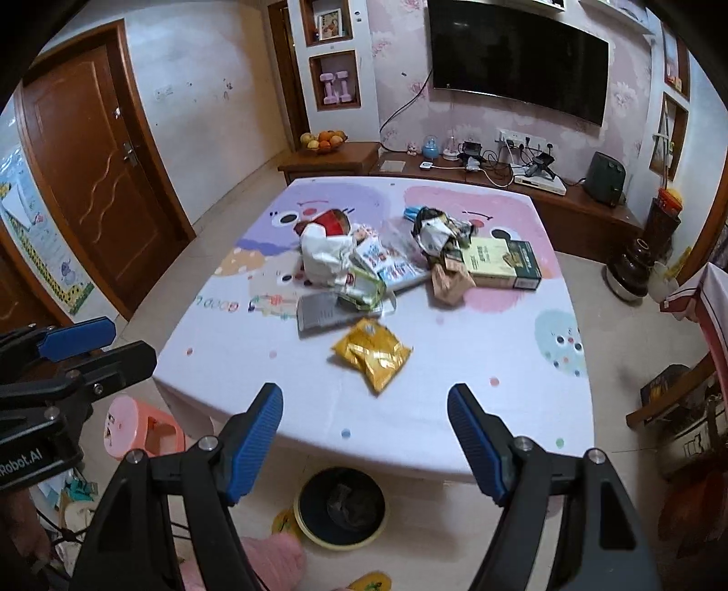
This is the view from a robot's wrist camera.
Question: Let me know the depth of the surface at (584, 308). Answer in a sentence.
Answer: It's about 44 in away.

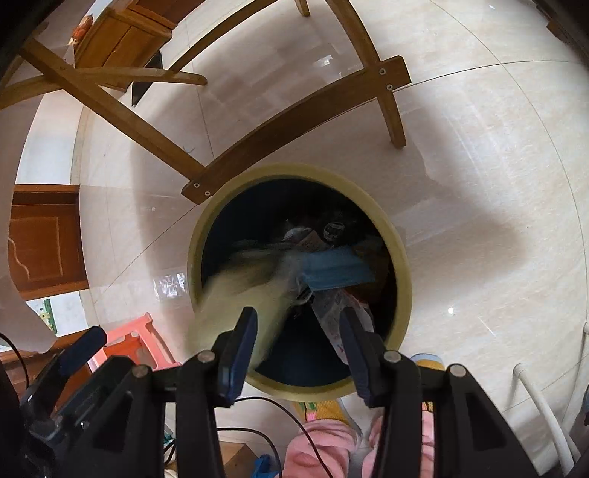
Question: Let me know the depth of the surface at (425, 167). Answer in a sentence.
Answer: It's about 14 in away.

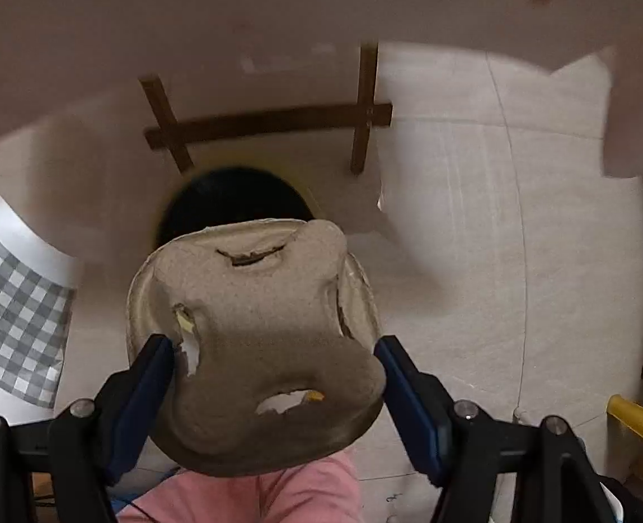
Question: Let me know the depth of the surface at (508, 341). Answer in a sentence.
Answer: It's about 26 in away.

